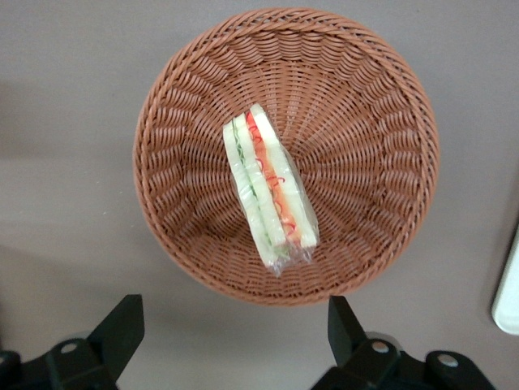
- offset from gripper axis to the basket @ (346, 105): 9.9 centimeters to the right and 12.0 centimeters up.
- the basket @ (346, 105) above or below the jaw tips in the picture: Above.
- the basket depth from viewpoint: 31.9 centimeters.
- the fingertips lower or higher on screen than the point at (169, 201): Lower.
